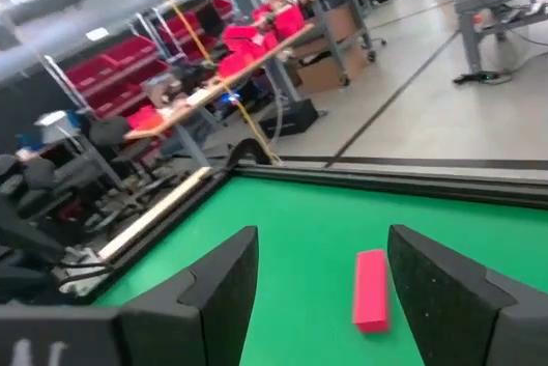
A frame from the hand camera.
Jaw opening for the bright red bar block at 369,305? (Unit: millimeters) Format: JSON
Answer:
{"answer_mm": 27}
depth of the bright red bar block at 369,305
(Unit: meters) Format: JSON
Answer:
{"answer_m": 0.273}
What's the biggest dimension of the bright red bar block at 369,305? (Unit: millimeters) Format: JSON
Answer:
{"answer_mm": 75}
